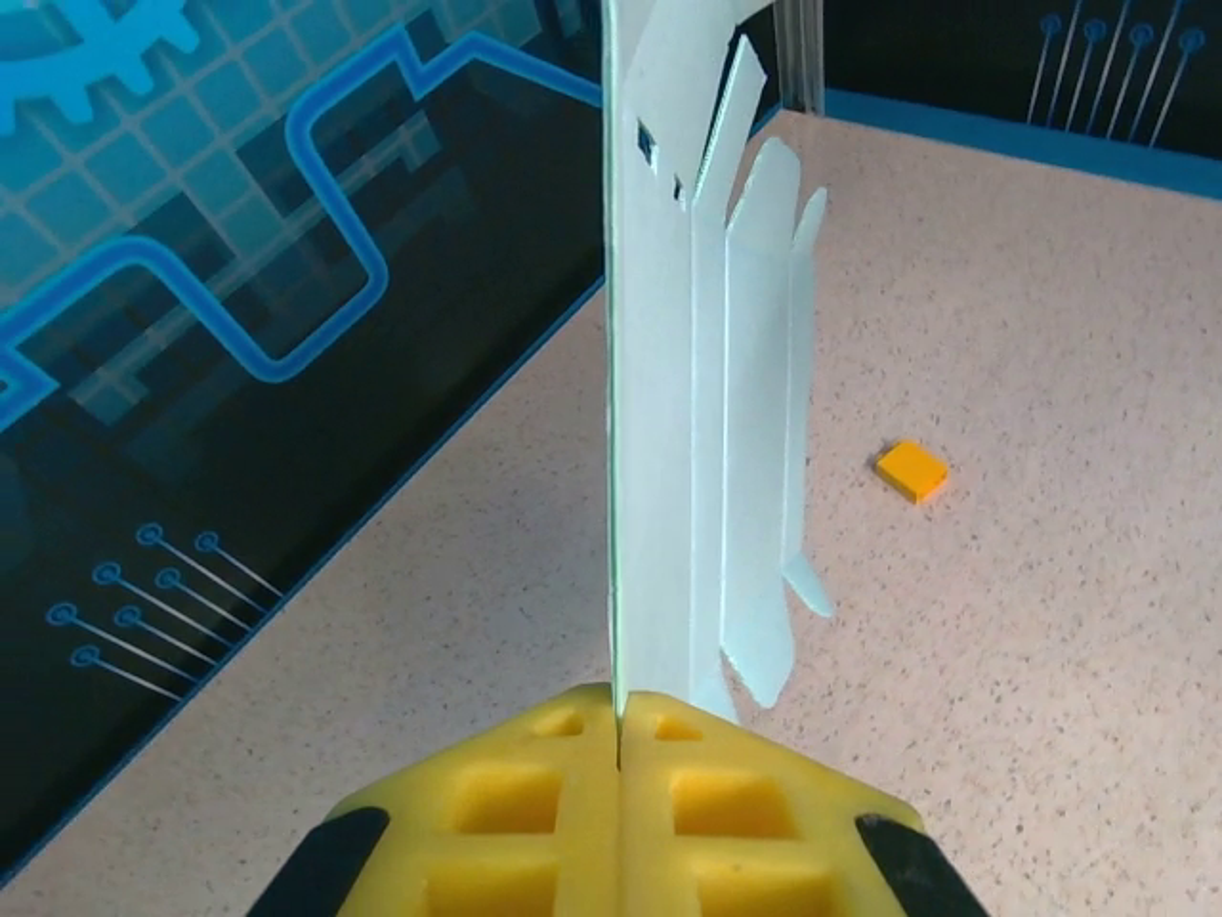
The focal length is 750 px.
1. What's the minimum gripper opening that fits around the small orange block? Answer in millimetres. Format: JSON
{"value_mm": 41}
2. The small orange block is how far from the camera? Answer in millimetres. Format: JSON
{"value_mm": 536}
